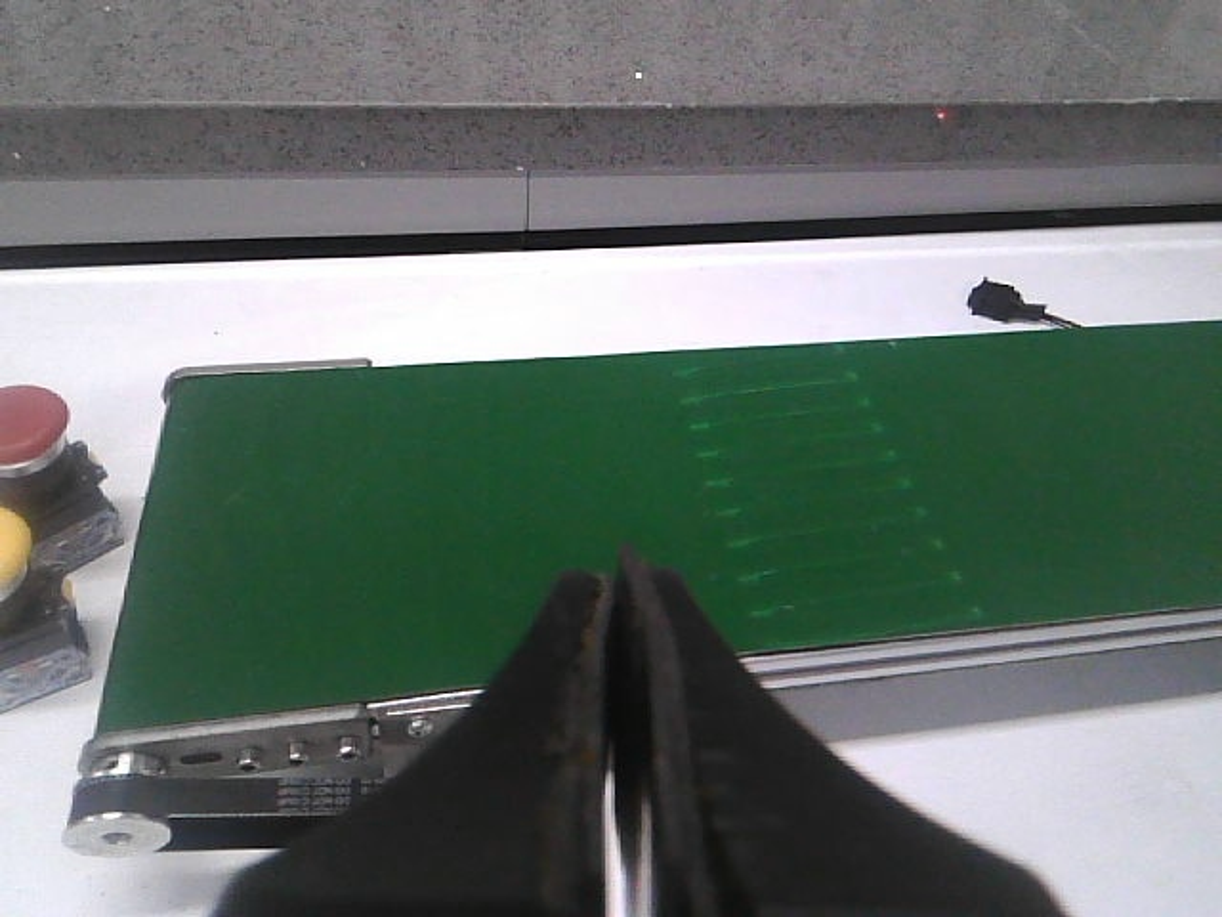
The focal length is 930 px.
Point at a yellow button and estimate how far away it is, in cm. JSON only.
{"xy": [14, 533], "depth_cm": 31.3}
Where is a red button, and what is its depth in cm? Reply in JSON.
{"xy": [31, 411], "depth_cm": 34.9}
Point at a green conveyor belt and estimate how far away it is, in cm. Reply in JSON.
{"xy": [358, 533], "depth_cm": 32.9}
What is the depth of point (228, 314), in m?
0.503
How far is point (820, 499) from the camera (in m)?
0.356
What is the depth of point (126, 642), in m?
0.294
